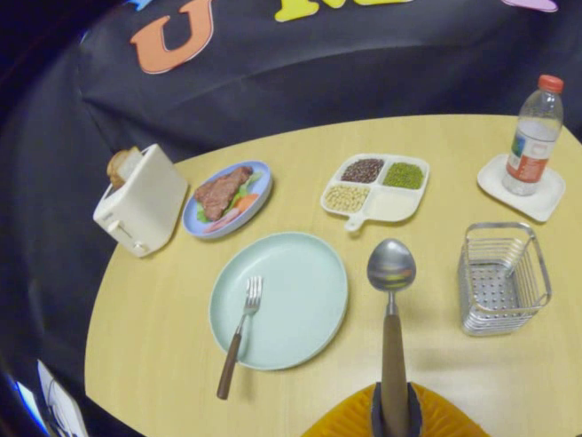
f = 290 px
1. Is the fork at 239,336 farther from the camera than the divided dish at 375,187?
no
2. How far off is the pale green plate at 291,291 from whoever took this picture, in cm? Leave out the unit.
37
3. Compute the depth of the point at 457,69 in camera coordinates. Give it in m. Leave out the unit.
0.54
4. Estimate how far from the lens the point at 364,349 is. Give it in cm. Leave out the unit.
28
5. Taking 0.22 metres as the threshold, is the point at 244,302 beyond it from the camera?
yes
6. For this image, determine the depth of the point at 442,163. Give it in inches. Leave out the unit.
18
